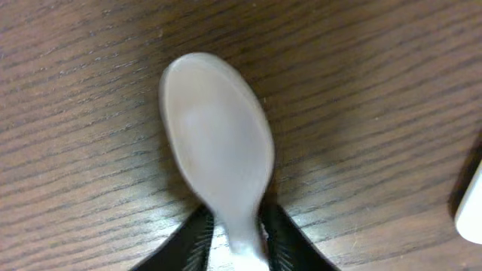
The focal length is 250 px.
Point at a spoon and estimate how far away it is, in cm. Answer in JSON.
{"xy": [216, 125], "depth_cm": 8.0}
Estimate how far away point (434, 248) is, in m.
0.10
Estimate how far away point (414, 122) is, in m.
0.08
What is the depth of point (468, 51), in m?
0.08
